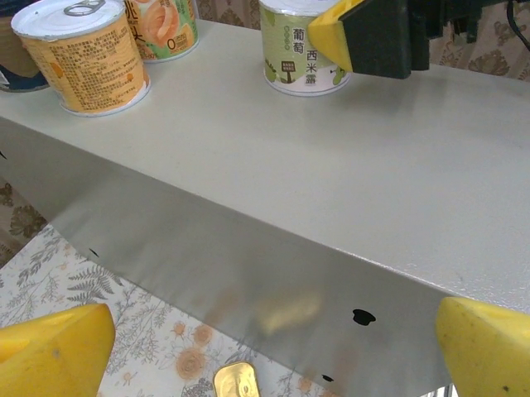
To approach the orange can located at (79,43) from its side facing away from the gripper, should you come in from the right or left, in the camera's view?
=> left
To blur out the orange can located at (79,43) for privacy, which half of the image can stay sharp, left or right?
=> right
